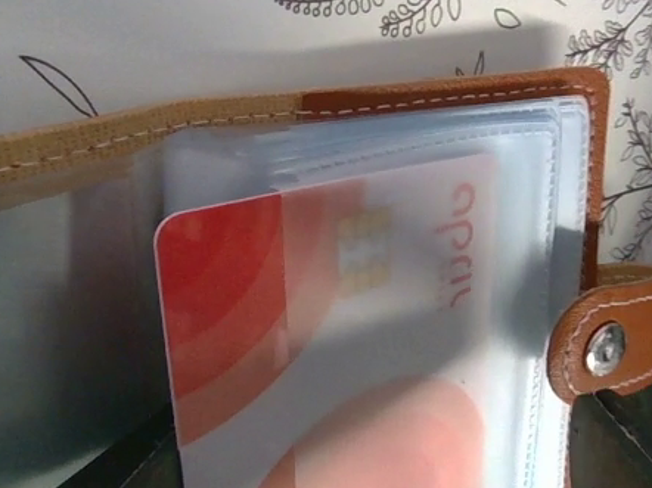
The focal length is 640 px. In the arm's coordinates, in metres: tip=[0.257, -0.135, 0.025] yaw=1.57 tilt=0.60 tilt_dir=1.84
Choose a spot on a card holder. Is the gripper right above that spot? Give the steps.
Card holder: pixel (46, 193)
Going straight down, the gripper lands at: (390, 411)
Error right in the image ≈ -0.040 m
Error up in the image ≈ 0.038 m
Image right, in the arm's axes = (cos(yaw), sin(yaw)) = (cos(1.57), sin(1.57)) = (0.001, 1.000)
Image up, in the arm's axes = (-sin(yaw), cos(yaw)) = (-1.000, 0.001)
Move = error right × image right + error up × image up = -0.040 × (0.001, 1.000) + 0.038 × (-1.000, 0.001) = (-0.038, -0.040) m
New position = tip + move = (0.257, -0.135) + (-0.038, -0.040) = (0.219, -0.175) m
Distance to move = √((-0.038)² + (-0.040)²) = 0.055 m
Lined up (within 0.02 m)? 0.055 ≥ 0.02, so no
